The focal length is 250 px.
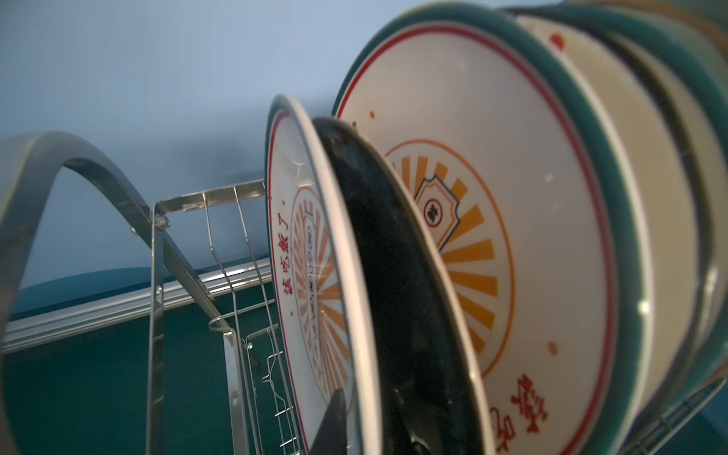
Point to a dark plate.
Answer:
(394, 284)

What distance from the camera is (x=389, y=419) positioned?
6.5 cm

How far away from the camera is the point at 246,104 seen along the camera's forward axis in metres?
0.290

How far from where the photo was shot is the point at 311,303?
0.468 ft

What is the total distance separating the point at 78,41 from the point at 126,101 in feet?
0.155

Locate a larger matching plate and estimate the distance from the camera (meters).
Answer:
(512, 158), 0.076 meters

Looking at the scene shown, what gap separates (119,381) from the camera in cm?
39.0

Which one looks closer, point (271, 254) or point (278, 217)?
point (278, 217)

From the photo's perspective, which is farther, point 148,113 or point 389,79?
point 148,113

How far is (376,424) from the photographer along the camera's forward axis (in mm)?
61

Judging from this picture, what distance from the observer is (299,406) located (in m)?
0.175

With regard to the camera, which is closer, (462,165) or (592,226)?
(592,226)

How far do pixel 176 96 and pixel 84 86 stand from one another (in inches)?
2.70

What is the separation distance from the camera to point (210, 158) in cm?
32.0

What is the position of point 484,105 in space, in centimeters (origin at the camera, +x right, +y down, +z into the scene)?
(3.9, -4.1, 7.9)

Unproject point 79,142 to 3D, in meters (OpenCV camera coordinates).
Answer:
(-0.129, -0.045, 0.117)

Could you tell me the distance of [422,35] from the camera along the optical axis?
9.1 centimetres

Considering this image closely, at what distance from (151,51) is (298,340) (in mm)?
275

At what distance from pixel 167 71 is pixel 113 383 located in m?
0.427
